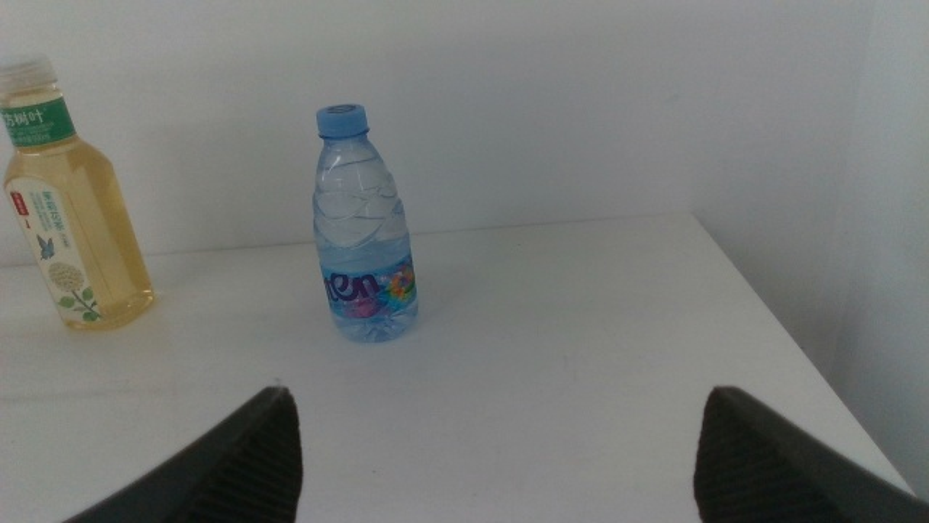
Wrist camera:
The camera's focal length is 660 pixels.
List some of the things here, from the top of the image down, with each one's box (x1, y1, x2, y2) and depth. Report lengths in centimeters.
1. yellow tea bottle: [0, 55, 154, 330], 47.9 cm
2. clear plastic water bottle: [314, 105, 418, 341], 44.3 cm

